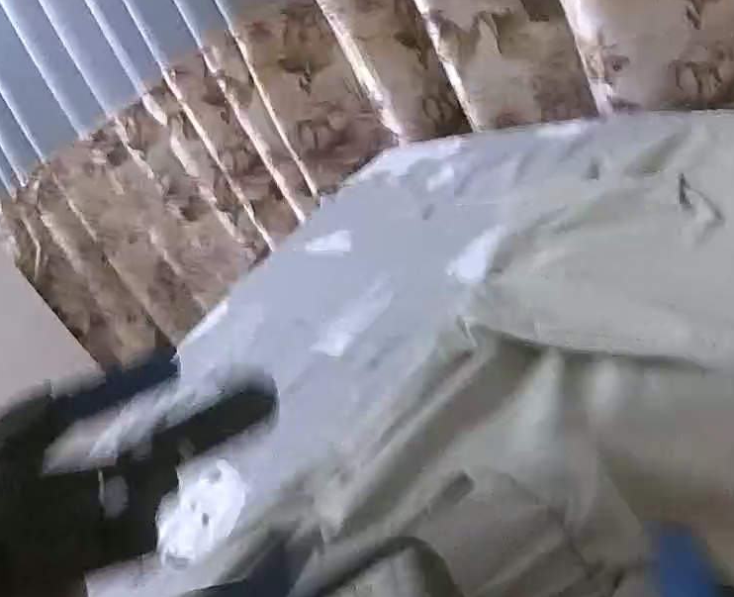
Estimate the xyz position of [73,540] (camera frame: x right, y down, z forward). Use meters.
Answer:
(-0.077, 0.057, 0.133)

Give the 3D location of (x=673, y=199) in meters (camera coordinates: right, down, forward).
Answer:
(0.200, -0.071, 0.368)

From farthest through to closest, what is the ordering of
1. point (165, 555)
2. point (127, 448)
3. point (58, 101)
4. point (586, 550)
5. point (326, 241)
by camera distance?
point (58, 101) > point (326, 241) > point (165, 555) > point (586, 550) > point (127, 448)

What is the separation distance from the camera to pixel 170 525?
398 mm

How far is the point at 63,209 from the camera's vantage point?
5.031 ft

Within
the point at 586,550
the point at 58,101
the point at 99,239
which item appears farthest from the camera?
the point at 99,239

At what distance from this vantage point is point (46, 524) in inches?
5.22

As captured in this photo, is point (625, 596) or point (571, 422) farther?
point (571, 422)

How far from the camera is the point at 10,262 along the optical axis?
138.8 cm

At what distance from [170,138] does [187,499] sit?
890mm

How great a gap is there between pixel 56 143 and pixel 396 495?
1.49m

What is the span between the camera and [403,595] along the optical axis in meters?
0.25

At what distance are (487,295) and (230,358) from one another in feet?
0.90

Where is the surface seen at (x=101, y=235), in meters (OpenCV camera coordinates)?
(-0.728, -0.187, 1.554)

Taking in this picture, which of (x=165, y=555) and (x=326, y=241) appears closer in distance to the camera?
(x=165, y=555)

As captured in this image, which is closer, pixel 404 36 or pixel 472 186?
pixel 472 186

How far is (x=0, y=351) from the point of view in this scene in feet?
4.44

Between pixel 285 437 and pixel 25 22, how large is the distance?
1299mm

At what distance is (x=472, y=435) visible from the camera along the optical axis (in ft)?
1.03

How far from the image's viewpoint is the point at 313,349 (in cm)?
48.1

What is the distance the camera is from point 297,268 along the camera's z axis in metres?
0.63

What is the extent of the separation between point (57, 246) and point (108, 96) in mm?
593

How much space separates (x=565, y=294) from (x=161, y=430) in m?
0.24
